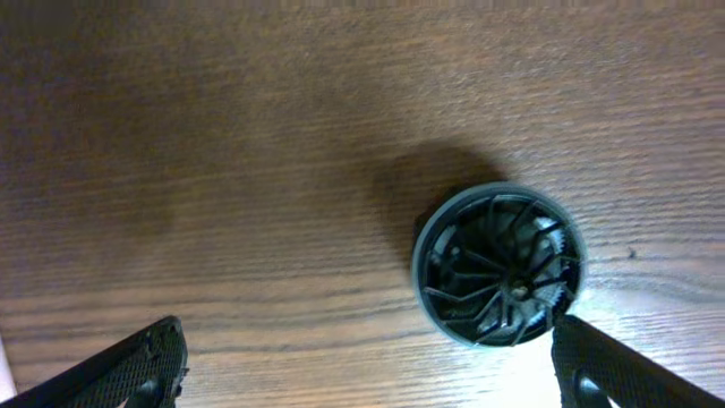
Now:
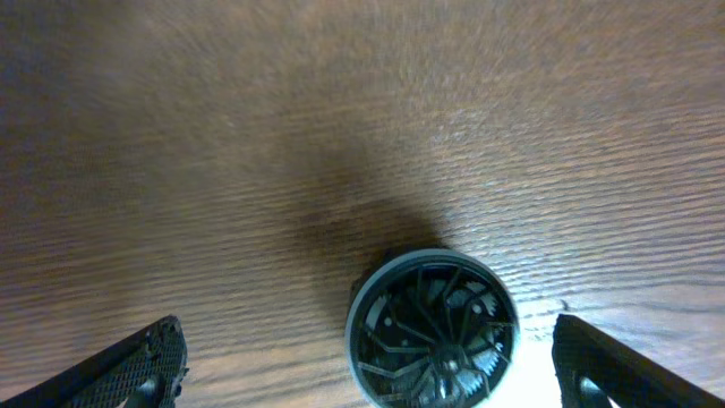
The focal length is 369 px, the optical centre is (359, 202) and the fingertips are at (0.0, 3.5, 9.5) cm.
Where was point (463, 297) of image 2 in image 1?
[532, 231]
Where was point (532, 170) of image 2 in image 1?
[613, 111]
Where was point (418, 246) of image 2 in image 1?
[488, 181]
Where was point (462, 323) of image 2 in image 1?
[532, 255]
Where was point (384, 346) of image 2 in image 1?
[452, 271]
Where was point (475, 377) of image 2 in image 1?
[539, 309]
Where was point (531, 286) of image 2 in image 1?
[598, 231]
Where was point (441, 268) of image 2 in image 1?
[514, 200]
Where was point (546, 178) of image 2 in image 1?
[627, 120]
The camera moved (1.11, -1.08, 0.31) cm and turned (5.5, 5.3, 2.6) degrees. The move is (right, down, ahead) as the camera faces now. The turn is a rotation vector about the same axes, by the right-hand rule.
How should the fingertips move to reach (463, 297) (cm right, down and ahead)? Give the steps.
In image 1: (532, 231)
Lens distortion: small
Corrected for the turn = (532, 231) rotated by (-5.5, -5.3, -2.6) degrees = (495, 258)
Shift in y = 258 − 297 = -39 px
Pixels from centre = 258 − 202 = 56 px
Depth = (focal length × move down − pixels from centre × move ahead) / shift = (369 × (-1.08) − 56 × 0.31) / (-39) = (-398.52 − 17.36) / (-39) = -415.88 / (-39) = 10.7 cm
Right of the camera = (x − centre x) × depth / focal length = (463 − 359) × 10.7 / 369 = 3.0 cm
Down from the camera = (y − centre y) × depth / focal length = (297 − 202) × 10.7 / 369 = 2.8 cm
From the fingertips = (right, down, depth) − fingertips = (3.0, 2.8, 10.7) − (0.0, 3.5, 9.5) = (3.0, -0.7, 1.2) cm
Is that point where the fingertips would close? maybe
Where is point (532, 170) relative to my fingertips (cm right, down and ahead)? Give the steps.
In image 1: (613, 111)
Lens distortion: small
Corrected for the turn = (613, 111) rotated by (-5.5, -5.3, -2.6) degrees = (558, 142)
Shift in y = 142 − 170 = -28 px
Pixels from centre = 142 − 202 = -60 px
Depth = (focal length × move down − pixels from centre × move ahead) / shift = (369 × (-1.08) − (-60) × 0.31) / (-28) = (-398.52 − (-18.6)) / (-28) = -379.92 / (-28) = 13.6 cm
Right of the camera = (x − centre x) × depth / focal length = (532 − 359) × 13.6 / 369 = 6.4 cm
Down from the camera = (y − centre y) × depth / focal length = (170 − 202) × 13.6 / 369 = -1.2 cm
From the fingertips = (right, down, depth) − fingertips = (6.4, -1.2, 13.6) − (0.0, 3.5, 9.5) = (6.4, -4.7, 4.1) cm
Is that point where the fingertips would close? no
